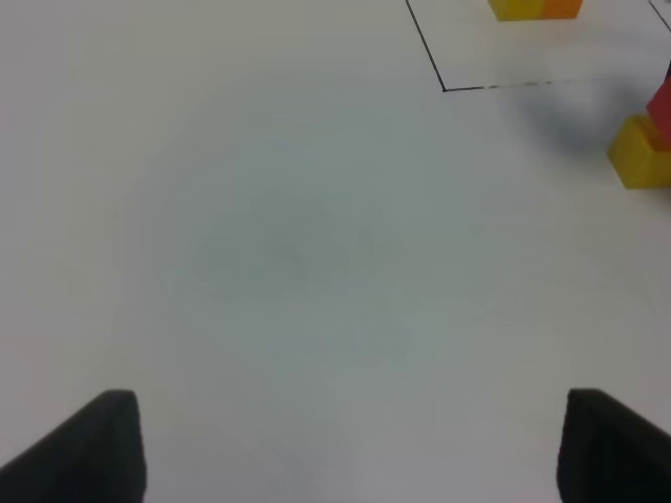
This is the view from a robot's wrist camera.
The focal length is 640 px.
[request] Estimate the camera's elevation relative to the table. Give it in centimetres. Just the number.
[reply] 33.6
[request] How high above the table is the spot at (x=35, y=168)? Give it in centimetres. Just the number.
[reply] 0.0
